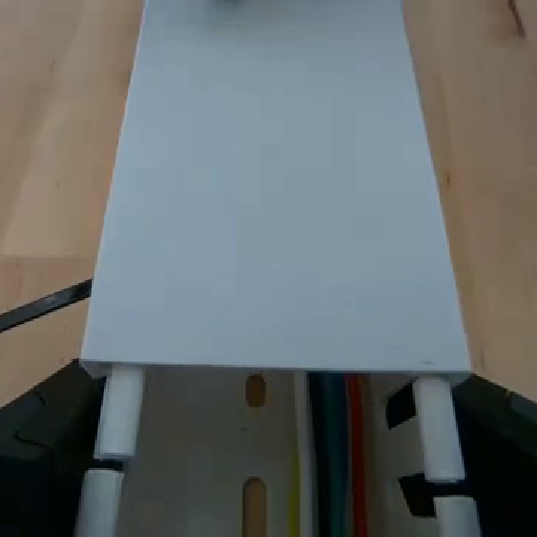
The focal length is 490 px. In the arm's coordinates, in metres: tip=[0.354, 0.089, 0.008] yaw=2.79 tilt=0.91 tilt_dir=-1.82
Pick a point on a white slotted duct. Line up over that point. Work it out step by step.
White slotted duct: at (194, 455)
Spot straight below the gripper: (260, 358)
Error right in the picture ≈ -0.018 m
Error up in the picture ≈ -0.018 m
Picture right, in the arm's axes = (cos(yaw), sin(yaw)) = (cos(2.79), sin(2.79)) = (-0.939, 0.344)
Picture up, in the arm's axes = (-sin(yaw), cos(yaw)) = (-0.344, -0.939)
Move = error right * picture right + error up * picture up = -0.018 * (-0.939, 0.344) + (-0.018) * (-0.344, -0.939) = (0.023, 0.011) m
Goal = tip + move = (0.354, 0.089) + (0.023, 0.011) = (0.377, 0.100) m
Distance to move = sqrt(0.023^2 + 0.011^2) = 0.025 m
Lined up already (within 0.02 m)? 0.025 >= 0.02, so no
